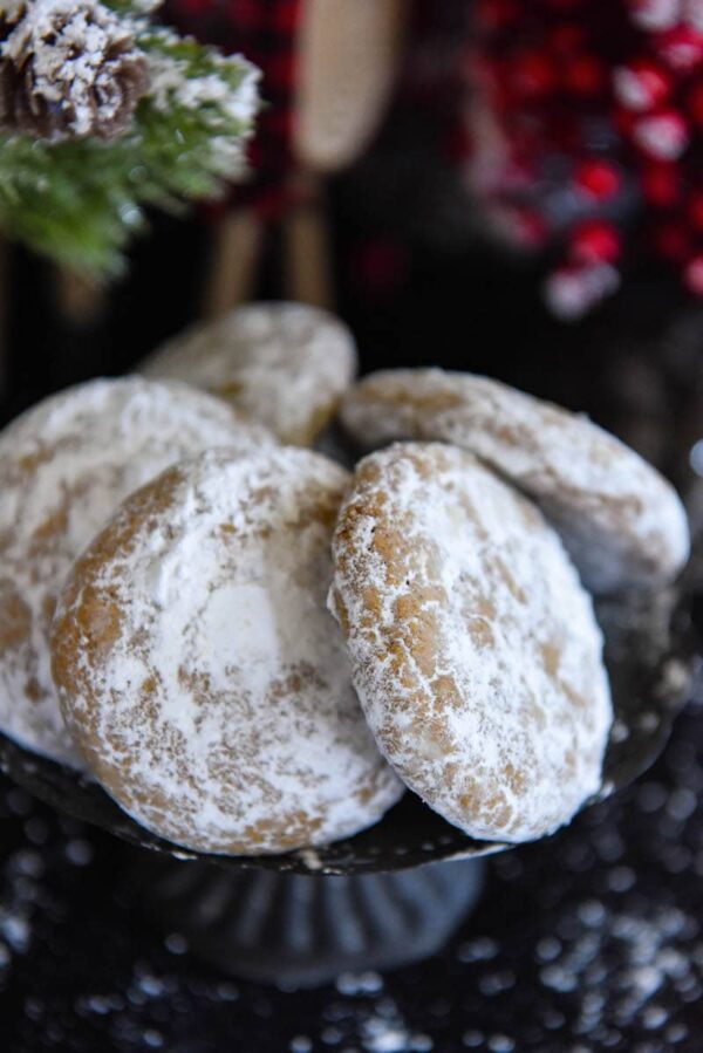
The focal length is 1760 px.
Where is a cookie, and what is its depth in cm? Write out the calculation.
Pixel: (222, 658)
Endpoints: (190, 462), (253, 852)
Size in the image = √((253 - 190)² + (852 - 462)²) = 395 px
True size ≈ 6.1 cm
Distance from the camera = focal length · true size / size in the image = 1760 · 6.1 / 395 = 27.2 cm
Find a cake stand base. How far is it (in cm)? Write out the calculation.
Pixel: (306, 917)
Endpoints: (144, 910), (464, 917)
Size in the image = √((464 - 144)² + (917 - 910)²) = 320 px
True size ≈ 6.1 cm
Distance from the camera = focal length · true size / size in the image = 1760 · 6.1 / 320 = 33.5 cm
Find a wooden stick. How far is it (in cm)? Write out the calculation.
Pixel: (308, 248)
Endpoints: (306, 173), (309, 302)
Size in the image = √((309 - 306)² + (302 - 173)²) = 129 px
True size ≈ 3.1 cm
Distance from the camera = focal length · true size / size in the image = 1760 · 3.1 / 129 = 42.3 cm
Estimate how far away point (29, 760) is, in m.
0.295
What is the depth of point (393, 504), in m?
0.267
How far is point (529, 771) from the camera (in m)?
0.272
